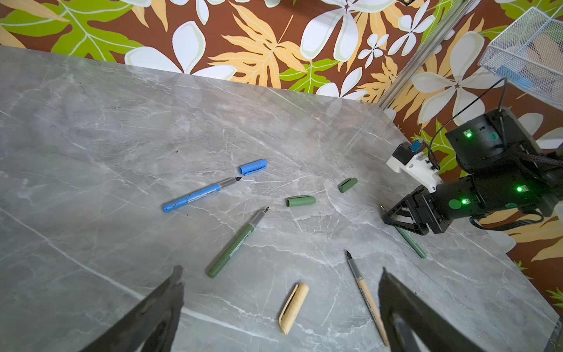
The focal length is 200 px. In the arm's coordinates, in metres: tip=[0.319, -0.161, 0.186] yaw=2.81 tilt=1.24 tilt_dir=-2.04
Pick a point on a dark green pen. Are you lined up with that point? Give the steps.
Dark green pen: pixel (251, 226)
Going straight down, the gripper lands at: (223, 331)
Offset right in the picture ~ 0.016 m
Offset up in the picture ~ 0.114 m
Picture right, in the arm's axes = (cos(yaw), sin(yaw)) = (cos(2.81), sin(2.81)) = (-0.946, 0.326)
Picture up, in the arm's axes = (-sin(yaw), cos(yaw)) = (-0.326, -0.946)
Move = offset right * picture right + offset up * picture up = 0.016 * (-0.946, 0.326) + 0.114 * (-0.326, -0.946) = (-0.052, -0.103) m
Goal = tip + move = (0.319, -0.161) + (-0.052, -0.103) = (0.267, -0.264) m
Length of the move = sqrt((-0.052)**2 + (-0.103)**2) = 0.115 m
Lined up (within 0.02 m)? 0.115 >= 0.02, so no
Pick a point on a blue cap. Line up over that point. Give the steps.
Blue cap: pixel (259, 165)
Going straight down, the gripper lands at: (223, 331)
Offset right in the picture ~ 0.018 m
Offset up in the picture ~ 0.227 m
Picture right, in the arm's axes = (cos(yaw), sin(yaw)) = (cos(2.81), sin(2.81)) = (-0.946, 0.326)
Picture up, in the arm's axes = (-sin(yaw), cos(yaw)) = (-0.326, -0.946)
Move = offset right * picture right + offset up * picture up = 0.018 * (-0.946, 0.326) + 0.227 * (-0.326, -0.946) = (-0.091, -0.209) m
Goal = tip + move = (0.319, -0.161) + (-0.091, -0.209) = (0.228, -0.370) m
Length of the move = sqrt((-0.091)**2 + (-0.209)**2) = 0.228 m
Lined up already (within 0.02 m)? 0.228 >= 0.02, so no
